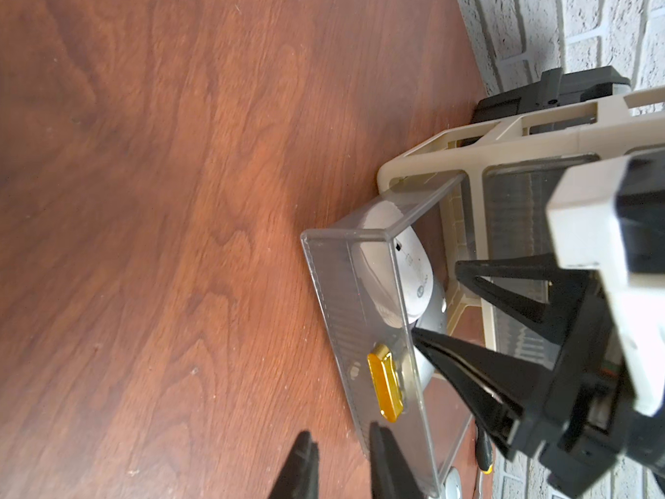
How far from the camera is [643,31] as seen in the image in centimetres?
42.7

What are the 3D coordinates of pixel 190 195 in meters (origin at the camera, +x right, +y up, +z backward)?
(-0.065, 0.023, -0.155)

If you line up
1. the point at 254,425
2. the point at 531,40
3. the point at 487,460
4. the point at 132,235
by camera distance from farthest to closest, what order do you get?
the point at 487,460, the point at 531,40, the point at 254,425, the point at 132,235

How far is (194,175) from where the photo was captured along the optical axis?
157mm

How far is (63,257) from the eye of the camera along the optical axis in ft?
0.397

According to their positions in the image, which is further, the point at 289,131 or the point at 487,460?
the point at 487,460

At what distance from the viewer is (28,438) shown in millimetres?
115

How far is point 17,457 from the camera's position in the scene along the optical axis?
0.113 m

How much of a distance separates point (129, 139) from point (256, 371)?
0.404 feet

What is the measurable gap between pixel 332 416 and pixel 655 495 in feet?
2.296

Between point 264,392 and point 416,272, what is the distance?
0.409 ft

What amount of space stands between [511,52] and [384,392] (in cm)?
53.5

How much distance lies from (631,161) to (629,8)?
1.556 ft

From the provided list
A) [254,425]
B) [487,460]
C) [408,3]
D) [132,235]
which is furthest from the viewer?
[487,460]

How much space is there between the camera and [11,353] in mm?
112

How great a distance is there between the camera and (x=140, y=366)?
0.463ft

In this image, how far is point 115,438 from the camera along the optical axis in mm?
134

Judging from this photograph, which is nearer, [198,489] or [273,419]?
[198,489]

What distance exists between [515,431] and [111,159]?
22.0 cm

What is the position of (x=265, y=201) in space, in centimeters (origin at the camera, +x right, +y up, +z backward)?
(-3.7, 2.5, -18.8)

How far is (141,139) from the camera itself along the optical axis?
14.0cm

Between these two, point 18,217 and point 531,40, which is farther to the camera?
point 531,40

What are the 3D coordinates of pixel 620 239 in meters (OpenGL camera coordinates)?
(0.102, 0.003, -0.111)
